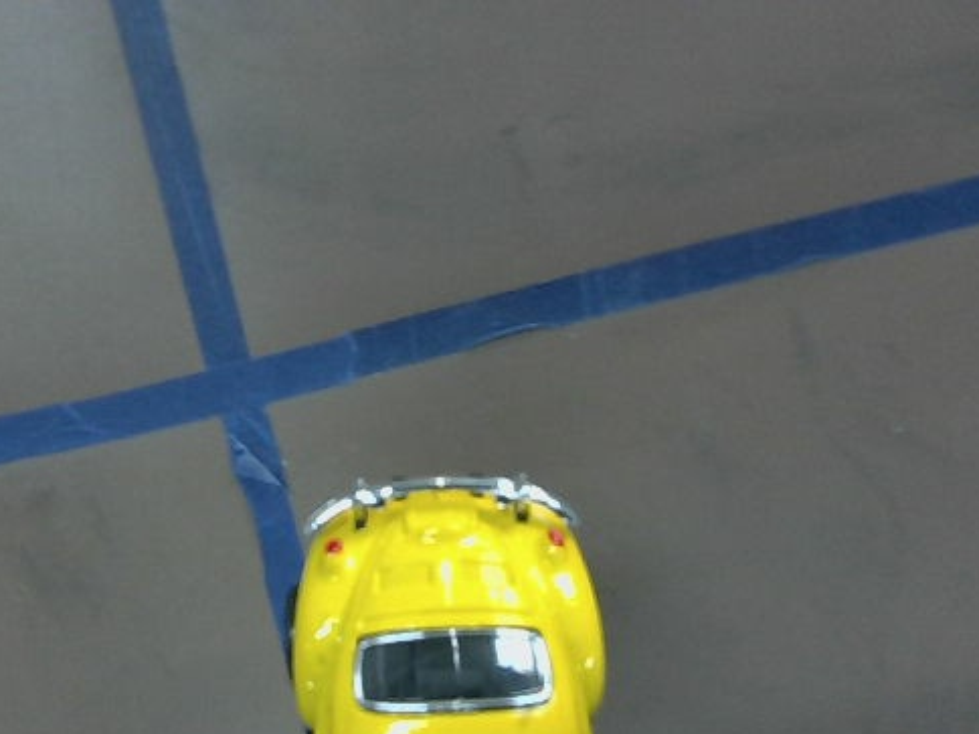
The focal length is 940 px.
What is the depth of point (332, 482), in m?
0.205
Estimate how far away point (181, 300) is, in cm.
19.9
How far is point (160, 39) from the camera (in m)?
0.191
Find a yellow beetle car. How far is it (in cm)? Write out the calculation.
Pixel: (446, 641)
Opposite edges: (308, 723), (589, 723)
Apparent size = 589 − 308 = 281 px
True size ≈ 4.0 cm
Distance from the camera = focal length × true size ÷ apparent size = 940 × 4.0 ÷ 281 = 13.4 cm
